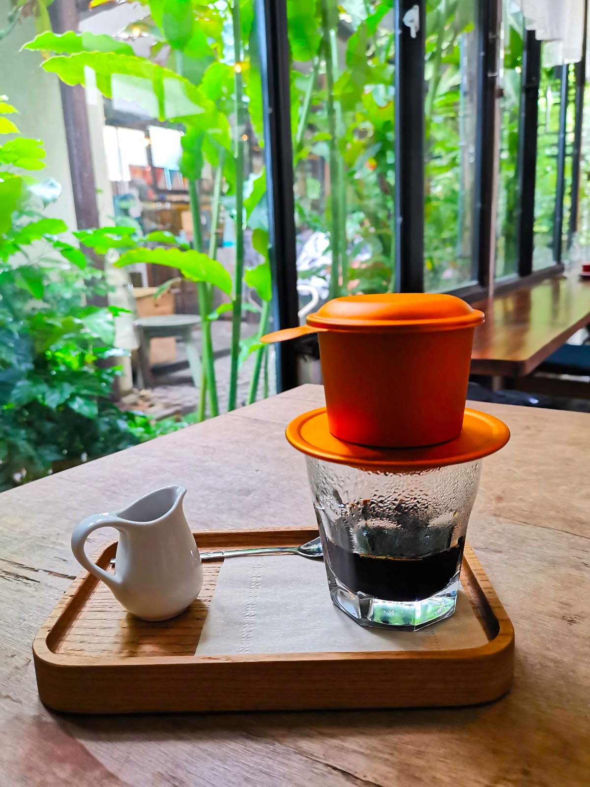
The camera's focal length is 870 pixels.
(1) For a 16 cm opening, is the glass cup narrow enough?
Solution: Yes.
(2) For a 4 cm opening, is the orange phin filter narrow enough?
Solution: No.
(3) Between the orange saucer plate at (x=399, y=459) and the wooden serving tray at (x=250, y=681), how far is it (centimetres)?
Solution: 11.3 cm.
